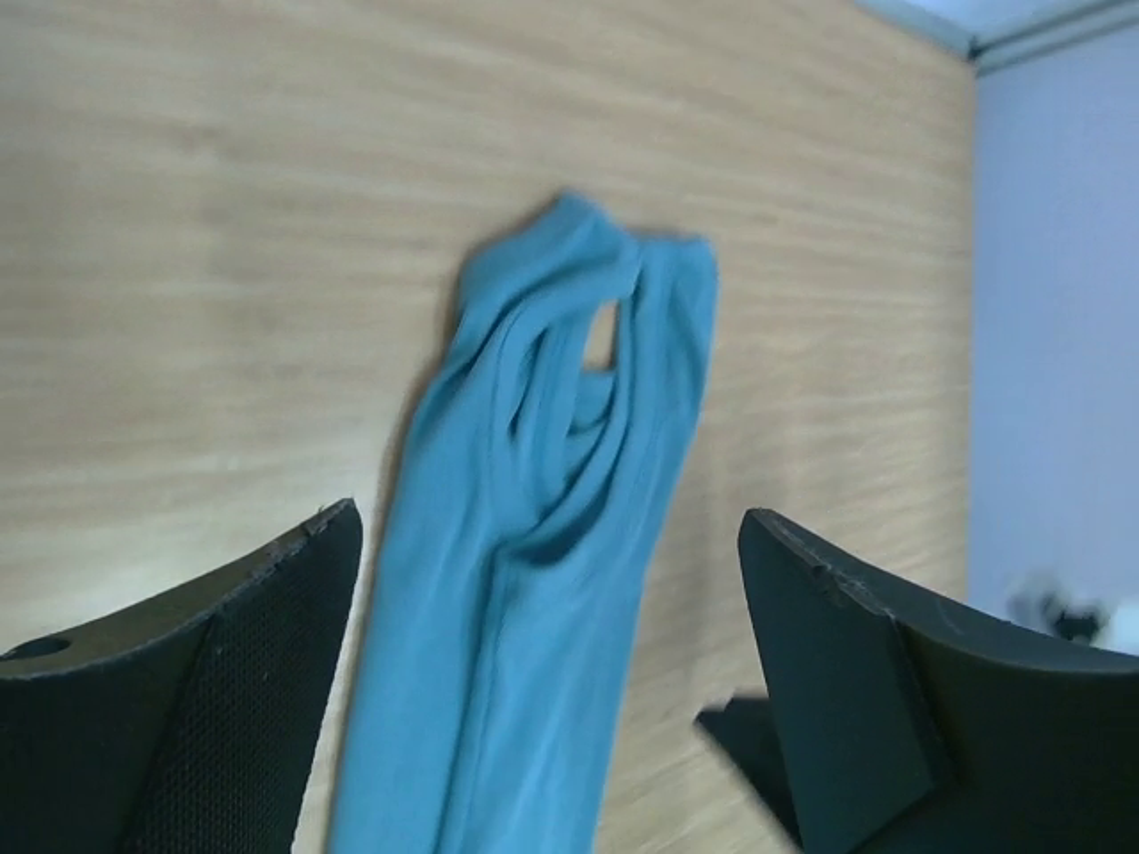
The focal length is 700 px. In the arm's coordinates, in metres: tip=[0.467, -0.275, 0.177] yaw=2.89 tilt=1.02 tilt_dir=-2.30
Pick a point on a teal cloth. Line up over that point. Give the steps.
Teal cloth: pixel (540, 472)
Spot straight below the gripper: (315, 470)
Gap right in the image ≈ 0.098 m
Gap up in the image ≈ -0.005 m
Image right, in the arm's axes = (cos(yaw), sin(yaw)) = (cos(2.89), sin(2.89)) = (-0.969, 0.249)
Image up, in the arm's axes = (-sin(yaw), cos(yaw)) = (-0.249, -0.969)
Move = gap right × image right + gap up × image up = 0.098 × (-0.969, 0.249) + (-0.005) × (-0.249, -0.969) = (-0.094, 0.029) m
Goal = tip + move = (0.467, -0.275) + (-0.094, 0.029) = (0.373, -0.246) m
Distance to move = √((-0.094)² + 0.029²) = 0.098 m
Lined up to begin with (within 0.02 m)? 0.098 ≥ 0.02, so no
